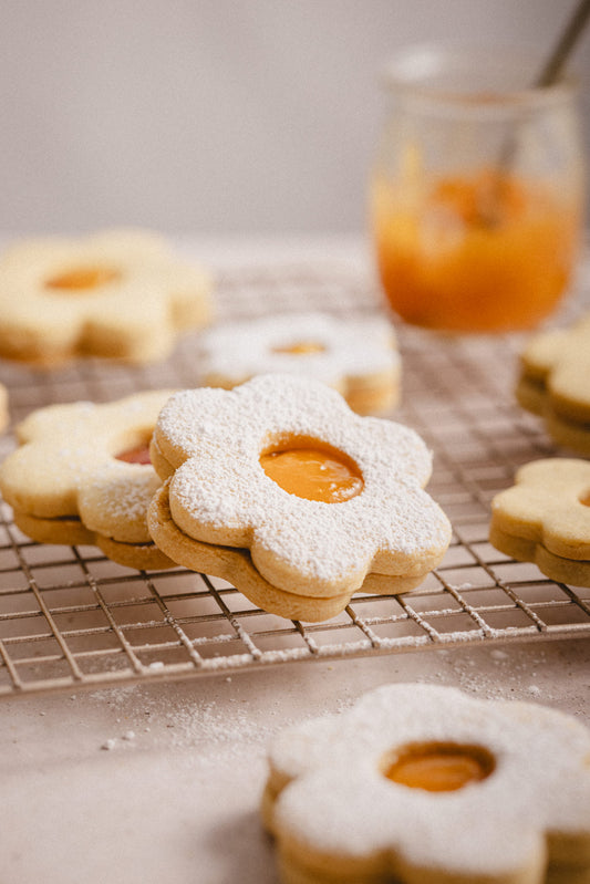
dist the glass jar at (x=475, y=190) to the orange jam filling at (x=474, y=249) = 0.021 m
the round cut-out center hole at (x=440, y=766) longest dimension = 0.022 m
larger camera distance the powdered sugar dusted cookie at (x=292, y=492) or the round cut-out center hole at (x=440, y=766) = the powdered sugar dusted cookie
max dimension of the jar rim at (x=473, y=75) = 0.060 m
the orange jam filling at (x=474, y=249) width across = 0.059 m
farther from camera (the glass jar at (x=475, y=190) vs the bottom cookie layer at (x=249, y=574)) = the glass jar
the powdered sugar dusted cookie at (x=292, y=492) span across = 0.070 m
